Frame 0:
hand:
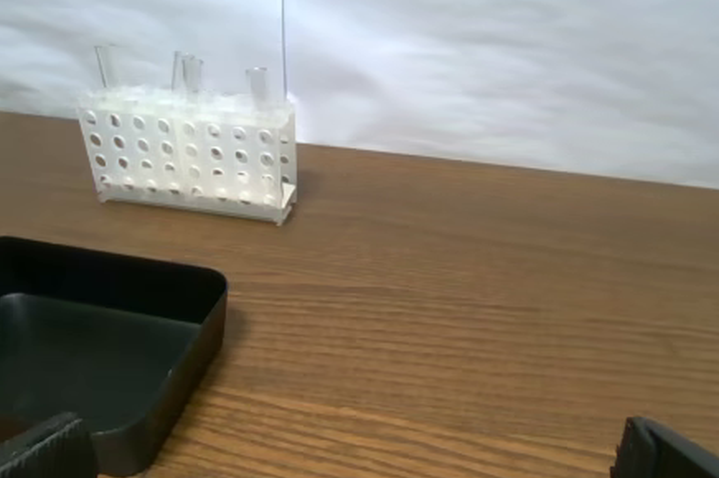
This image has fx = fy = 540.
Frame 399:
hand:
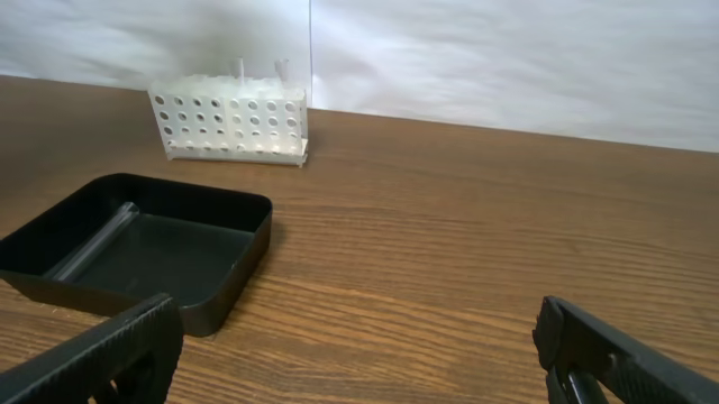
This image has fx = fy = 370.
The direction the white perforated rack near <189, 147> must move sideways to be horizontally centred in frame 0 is right.
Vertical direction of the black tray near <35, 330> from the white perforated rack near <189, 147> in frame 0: down
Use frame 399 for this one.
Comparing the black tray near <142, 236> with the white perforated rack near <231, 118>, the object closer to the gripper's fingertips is the black tray.
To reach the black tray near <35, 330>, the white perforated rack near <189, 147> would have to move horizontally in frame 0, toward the left.
